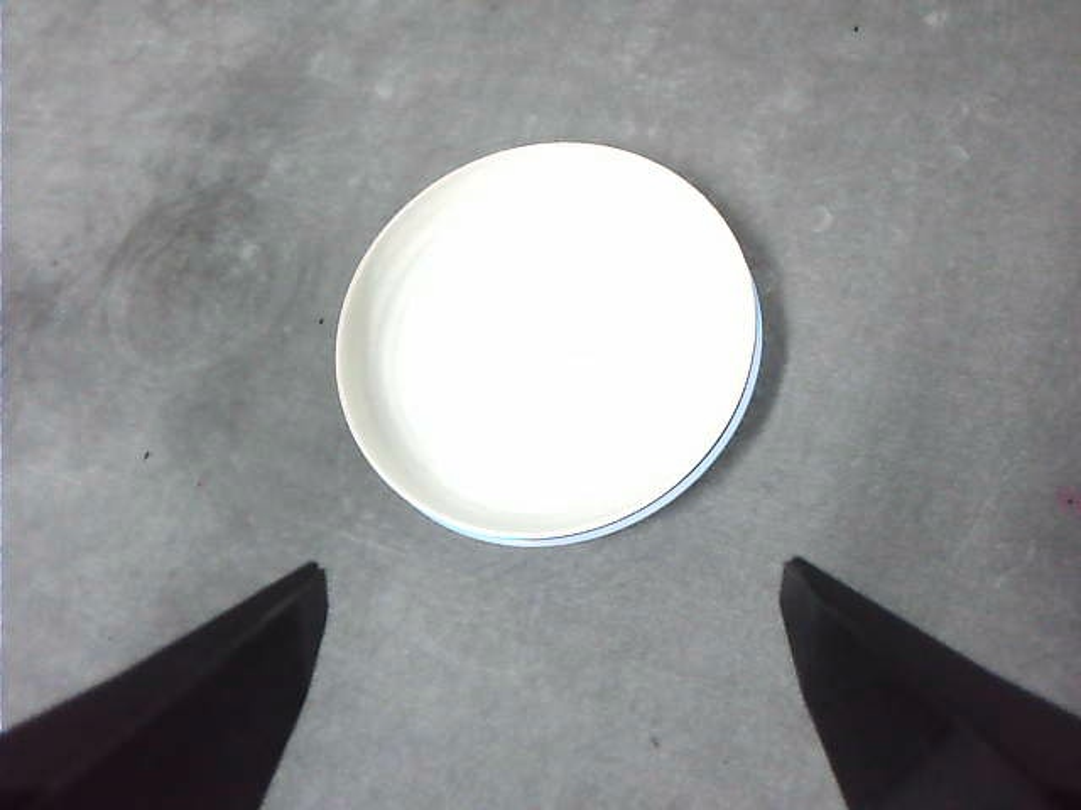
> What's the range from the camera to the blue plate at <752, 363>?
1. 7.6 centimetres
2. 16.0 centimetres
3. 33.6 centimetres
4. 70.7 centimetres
3
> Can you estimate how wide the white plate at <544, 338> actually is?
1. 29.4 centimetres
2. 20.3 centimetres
2
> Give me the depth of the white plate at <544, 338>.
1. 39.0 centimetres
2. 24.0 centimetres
1
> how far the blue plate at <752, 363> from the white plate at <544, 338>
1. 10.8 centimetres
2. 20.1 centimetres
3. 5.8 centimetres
1
